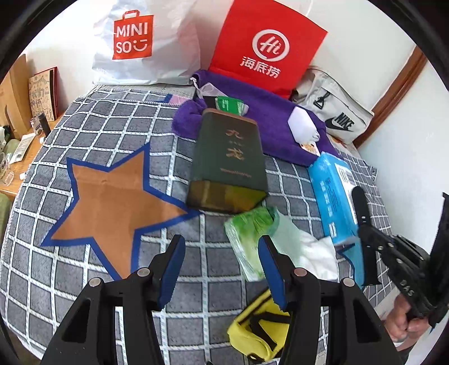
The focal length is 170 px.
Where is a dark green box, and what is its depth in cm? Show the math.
Location: (227, 163)
Edges: (193, 157), (265, 168)
Size in the image = sqrt((265 - 193)^2 + (168 - 157)^2) = 73 px
Physical size: about 7.7 cm
Distance = focal length * physical size / size in the image = 170 * 7.7 / 73 = 17.9 cm
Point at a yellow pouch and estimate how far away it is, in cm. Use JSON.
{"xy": [258, 334], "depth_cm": 13.0}
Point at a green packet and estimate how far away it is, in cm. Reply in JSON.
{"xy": [229, 105], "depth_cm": 30.5}
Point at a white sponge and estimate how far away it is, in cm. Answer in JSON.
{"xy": [302, 123], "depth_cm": 31.3}
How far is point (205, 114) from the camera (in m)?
0.204
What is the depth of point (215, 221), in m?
0.201
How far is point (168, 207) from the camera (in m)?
0.191
